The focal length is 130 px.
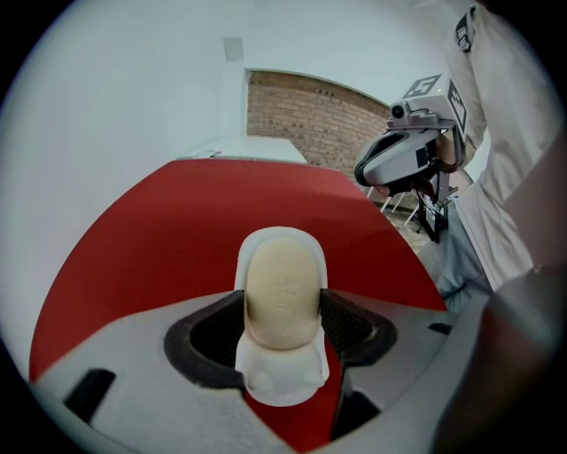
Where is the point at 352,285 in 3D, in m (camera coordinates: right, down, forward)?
(0.099, 0.087, 0.173)

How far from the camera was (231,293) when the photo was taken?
8.3 centimetres

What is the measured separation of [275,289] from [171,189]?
0.401 m

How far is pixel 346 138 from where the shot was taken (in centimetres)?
141.4

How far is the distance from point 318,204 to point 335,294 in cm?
27.1

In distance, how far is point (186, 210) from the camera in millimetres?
245

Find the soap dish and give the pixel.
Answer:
(282, 231)

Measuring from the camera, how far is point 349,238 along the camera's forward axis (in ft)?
0.808

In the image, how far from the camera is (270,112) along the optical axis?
1201mm

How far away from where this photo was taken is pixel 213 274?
16.1 cm

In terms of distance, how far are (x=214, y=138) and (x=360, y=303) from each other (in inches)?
50.68

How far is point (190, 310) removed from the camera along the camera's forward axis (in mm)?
51

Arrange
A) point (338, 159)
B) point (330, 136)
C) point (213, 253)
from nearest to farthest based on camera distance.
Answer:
point (213, 253), point (330, 136), point (338, 159)

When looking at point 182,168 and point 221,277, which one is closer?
point 221,277

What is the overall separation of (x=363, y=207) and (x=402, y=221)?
243.0 centimetres

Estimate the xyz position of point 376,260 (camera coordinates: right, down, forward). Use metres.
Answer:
(0.168, 0.062, 0.213)

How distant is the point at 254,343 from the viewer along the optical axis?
0.261 feet

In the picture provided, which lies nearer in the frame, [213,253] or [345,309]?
[345,309]
